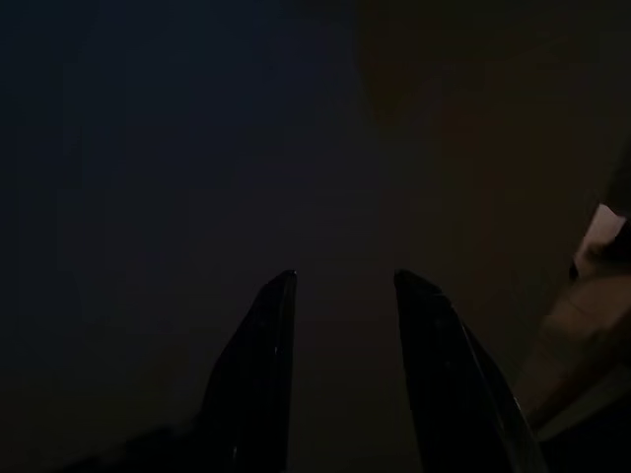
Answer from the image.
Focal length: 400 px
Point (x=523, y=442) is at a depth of 62 mm.
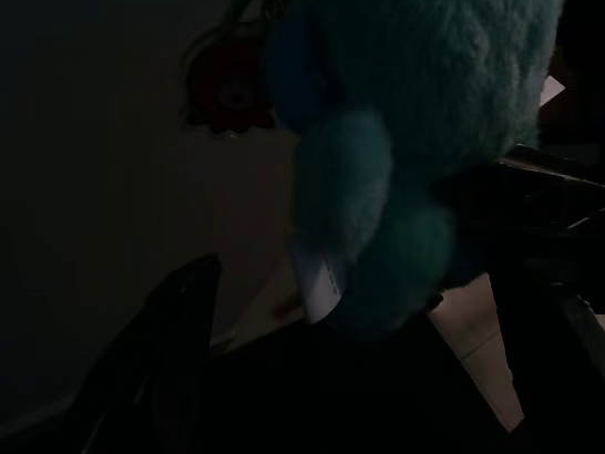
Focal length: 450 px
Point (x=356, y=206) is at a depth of 91 mm.
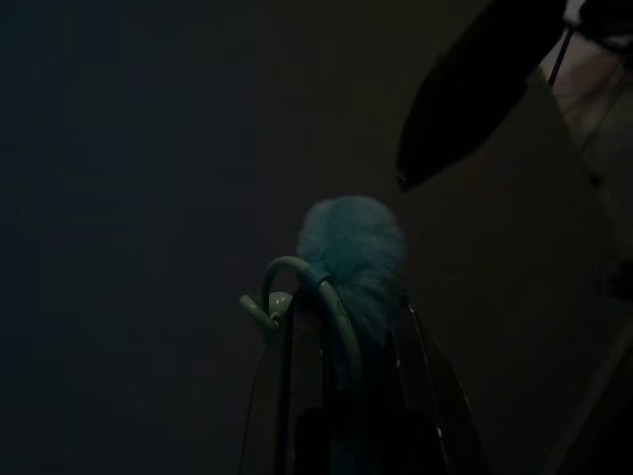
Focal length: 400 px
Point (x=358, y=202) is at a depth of 102 mm.
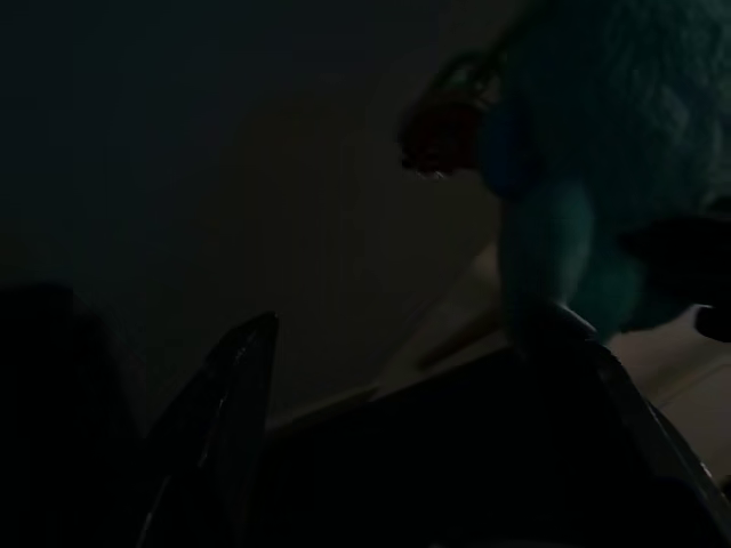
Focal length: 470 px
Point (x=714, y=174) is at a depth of 124 mm.
